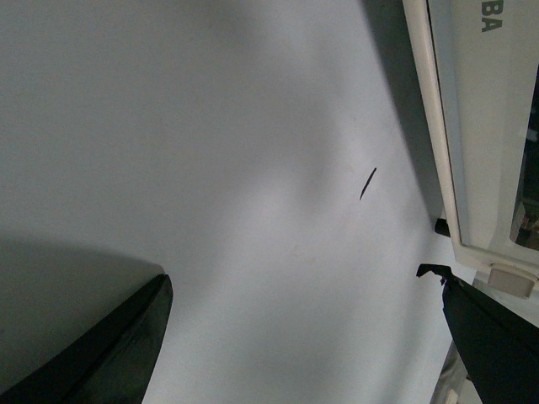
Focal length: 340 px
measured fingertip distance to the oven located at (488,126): 12.0 cm
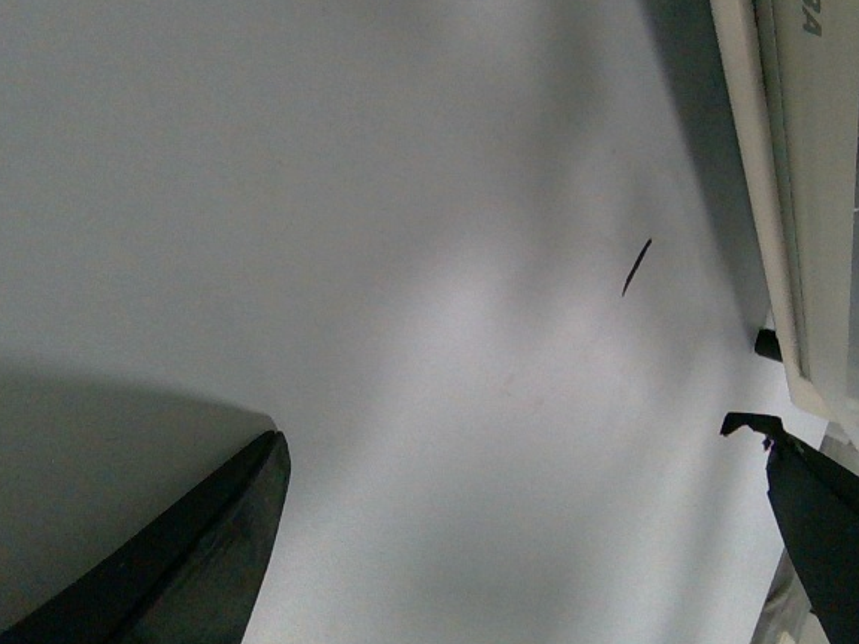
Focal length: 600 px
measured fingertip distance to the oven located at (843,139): 11.9 cm
